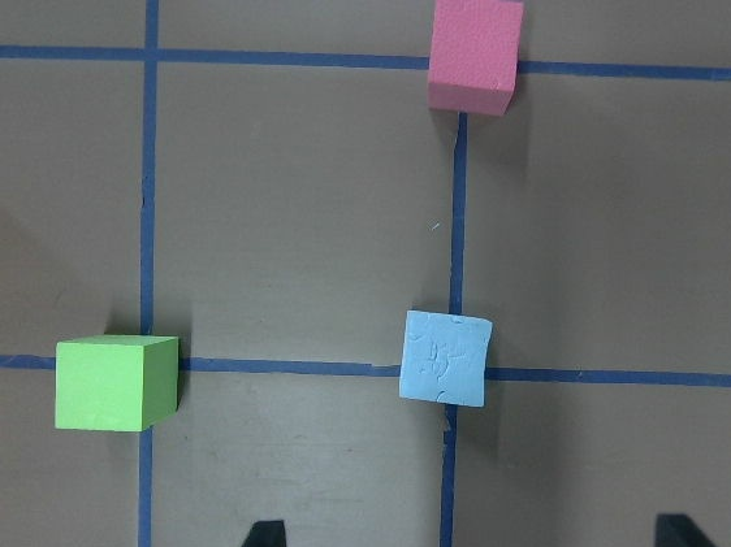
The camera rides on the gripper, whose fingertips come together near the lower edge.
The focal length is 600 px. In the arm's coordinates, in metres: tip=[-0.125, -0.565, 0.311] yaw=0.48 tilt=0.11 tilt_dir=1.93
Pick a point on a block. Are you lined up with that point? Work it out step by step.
Block: at (113, 380)
Spot straight below the gripper: (436, 397)
Error right in the picture ≈ -0.221 m
Error up in the picture ≈ 0.018 m
Picture right, in the arm's axes = (cos(yaw), sin(yaw)) = (cos(0.48), sin(0.48)) = (0.887, 0.462)
Picture up, in the arm's axes = (-sin(yaw), cos(yaw)) = (-0.462, 0.887)
Move = error right · picture right + error up · picture up = -0.221 · (0.887, 0.462) + 0.018 · (-0.462, 0.887) = (-0.204, -0.086) m
Target = tip + move = (-0.125, -0.565) + (-0.204, -0.086) = (-0.329, -0.651) m
Length of the move = √((-0.204)² + (-0.086)²) = 0.221 m
Lined up (within 0.02 m)? 0.221 ≥ 0.02, so no
